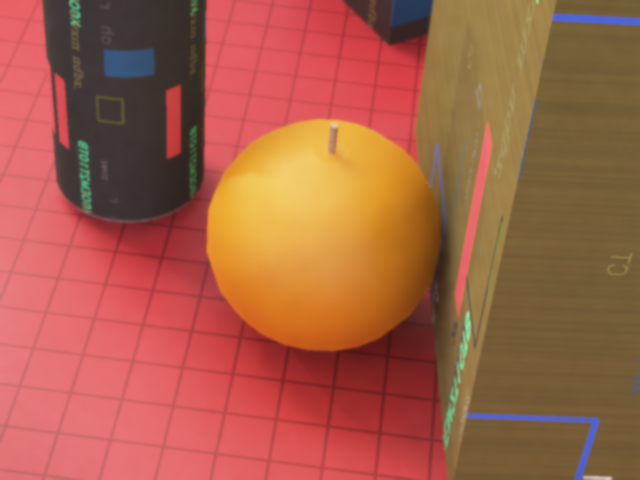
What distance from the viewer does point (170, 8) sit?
43.4 centimetres

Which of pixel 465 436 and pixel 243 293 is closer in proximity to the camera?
pixel 465 436

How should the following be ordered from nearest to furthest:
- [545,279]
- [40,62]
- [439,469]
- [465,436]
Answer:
[545,279] < [465,436] < [439,469] < [40,62]

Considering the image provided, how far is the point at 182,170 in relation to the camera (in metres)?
0.48

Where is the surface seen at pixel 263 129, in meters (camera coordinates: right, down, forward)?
(-0.022, -0.042, 0.536)

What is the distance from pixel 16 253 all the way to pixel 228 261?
9.3cm

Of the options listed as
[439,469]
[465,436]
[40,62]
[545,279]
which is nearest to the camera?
[545,279]

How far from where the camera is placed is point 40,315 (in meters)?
0.46

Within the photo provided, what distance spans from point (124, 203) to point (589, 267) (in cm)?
18.9

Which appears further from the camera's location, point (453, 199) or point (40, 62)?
point (40, 62)

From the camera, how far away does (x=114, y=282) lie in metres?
0.47

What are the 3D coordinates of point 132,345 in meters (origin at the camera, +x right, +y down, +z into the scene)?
(-0.060, 0.034, 0.451)

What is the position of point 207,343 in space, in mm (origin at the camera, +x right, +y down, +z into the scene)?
(-36, 33, 454)

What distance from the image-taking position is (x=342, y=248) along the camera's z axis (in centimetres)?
40.9

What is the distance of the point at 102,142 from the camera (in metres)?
0.46

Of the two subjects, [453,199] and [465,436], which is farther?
[453,199]

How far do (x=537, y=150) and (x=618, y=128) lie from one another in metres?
0.02

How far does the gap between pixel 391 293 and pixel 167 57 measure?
105 millimetres

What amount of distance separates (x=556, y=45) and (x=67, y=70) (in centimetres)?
19.7

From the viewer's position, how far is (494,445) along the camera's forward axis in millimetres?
398

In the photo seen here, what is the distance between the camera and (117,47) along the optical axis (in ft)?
1.43

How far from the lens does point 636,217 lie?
33.8 centimetres

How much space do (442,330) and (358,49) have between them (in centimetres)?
17.4
